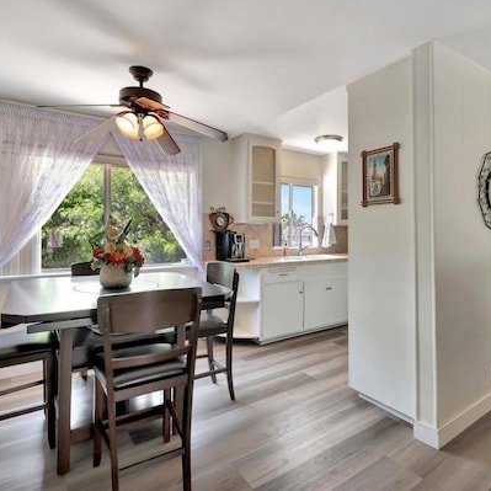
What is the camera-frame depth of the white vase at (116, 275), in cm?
213.9
